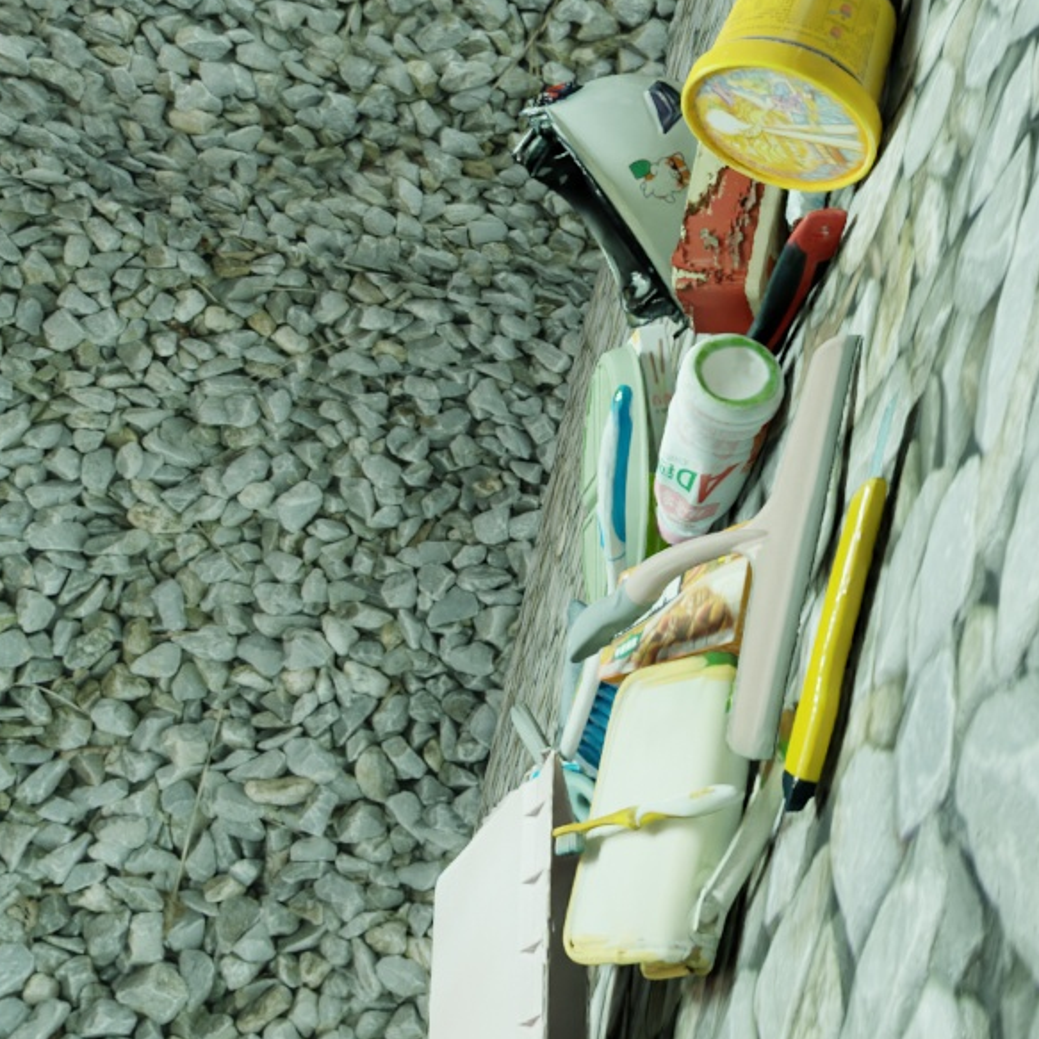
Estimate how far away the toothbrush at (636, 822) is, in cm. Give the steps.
Opposite edges: (555, 841), (740, 791)
Actual span across the line of sight: about 9.7 cm
Span in the image = sqrt((740 - 555)^2 + (841 - 791)^2) = 192 px
Focal length: about 1640 px
Distance from the camera = focal length * actual span / span in the image = 1640 * 9.7 / 192 = 82.9 cm
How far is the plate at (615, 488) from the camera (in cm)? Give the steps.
Opposite edges: (617, 346), (612, 589)
Actual span across the line of sight: about 19.0 cm
Span in the image = sqrt((617 - 612)^2 + (589 - 346)^2) = 243 px
Distance from the camera = focal length * actual span / span in the image = 1640 * 19.0 / 243 = 128.2 cm
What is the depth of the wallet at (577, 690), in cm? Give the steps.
Opposite edges: (585, 605), (572, 762)
Actual span across the line of sight: about 11.8 cm
Span in the image = sqrt((585 - 572)^2 + (762 - 605)^2) = 158 px
Distance from the camera = focal length * actual span / span in the image = 1640 * 11.8 / 158 = 122.5 cm
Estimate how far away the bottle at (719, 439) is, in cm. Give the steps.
Opposite edges: (734, 334), (682, 542)
Actual span across the line of sight: about 14.6 cm
Span in the image = sqrt((734 - 682)^2 + (542 - 334)^2) = 214 px
Distance from the camera = focal length * actual span / span in the image = 1640 * 14.6 / 214 = 111.9 cm
